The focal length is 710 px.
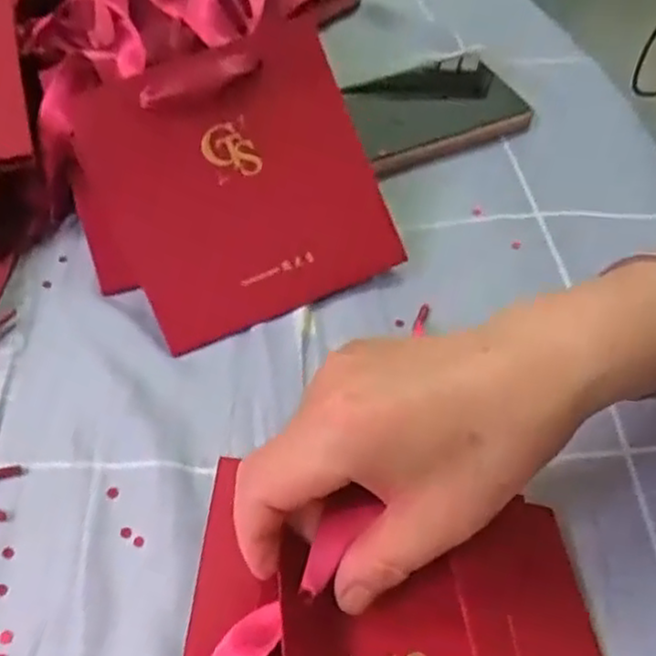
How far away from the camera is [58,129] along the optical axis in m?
0.39

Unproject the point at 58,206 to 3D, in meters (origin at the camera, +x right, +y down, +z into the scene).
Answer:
(-0.154, -0.067, 0.410)

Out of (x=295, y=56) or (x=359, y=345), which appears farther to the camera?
(x=295, y=56)

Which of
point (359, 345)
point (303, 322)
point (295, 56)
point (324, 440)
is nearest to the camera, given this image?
point (324, 440)

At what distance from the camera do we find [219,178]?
0.39 m

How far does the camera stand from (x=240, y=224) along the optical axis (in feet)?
1.27

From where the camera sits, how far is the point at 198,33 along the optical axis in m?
0.41

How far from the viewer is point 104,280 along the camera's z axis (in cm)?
38.7

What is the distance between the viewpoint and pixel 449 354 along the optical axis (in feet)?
0.81

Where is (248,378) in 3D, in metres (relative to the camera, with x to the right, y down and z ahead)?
(-0.040, 0.027, 0.357)

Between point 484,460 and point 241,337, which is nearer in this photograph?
point 484,460

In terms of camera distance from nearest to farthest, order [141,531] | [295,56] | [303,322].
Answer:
[141,531] < [303,322] < [295,56]

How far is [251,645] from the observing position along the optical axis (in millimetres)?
241

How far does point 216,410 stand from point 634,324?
185 mm

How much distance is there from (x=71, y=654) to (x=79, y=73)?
292 millimetres

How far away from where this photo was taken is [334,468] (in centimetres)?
22.1

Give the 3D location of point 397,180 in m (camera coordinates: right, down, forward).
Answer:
(0.041, -0.087, 0.463)

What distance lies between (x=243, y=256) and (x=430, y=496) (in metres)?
0.20

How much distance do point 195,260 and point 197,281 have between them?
1.1 centimetres

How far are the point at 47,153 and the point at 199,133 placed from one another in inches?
3.33

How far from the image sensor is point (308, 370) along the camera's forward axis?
36.9 cm

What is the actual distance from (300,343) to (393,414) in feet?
0.51
